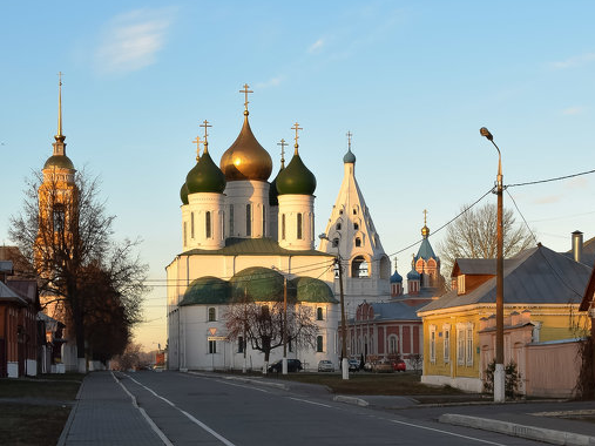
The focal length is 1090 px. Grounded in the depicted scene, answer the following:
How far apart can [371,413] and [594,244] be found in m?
36.0

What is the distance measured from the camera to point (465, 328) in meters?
44.2

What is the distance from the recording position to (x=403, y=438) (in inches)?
806

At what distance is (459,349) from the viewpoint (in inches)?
1773

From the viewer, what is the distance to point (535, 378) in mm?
36655

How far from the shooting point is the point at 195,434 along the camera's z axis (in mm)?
22371

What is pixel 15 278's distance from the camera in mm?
72577

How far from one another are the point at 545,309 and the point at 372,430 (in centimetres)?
1976

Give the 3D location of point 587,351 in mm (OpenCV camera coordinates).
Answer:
(9034, 3987, 33187)

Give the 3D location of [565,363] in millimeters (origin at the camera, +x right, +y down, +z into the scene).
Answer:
(8706, 4547, 34672)

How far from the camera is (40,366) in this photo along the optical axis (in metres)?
80.4

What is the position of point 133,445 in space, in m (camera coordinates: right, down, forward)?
(-3.02, 4.10, 20.04)

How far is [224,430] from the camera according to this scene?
23486 millimetres

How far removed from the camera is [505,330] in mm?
38994
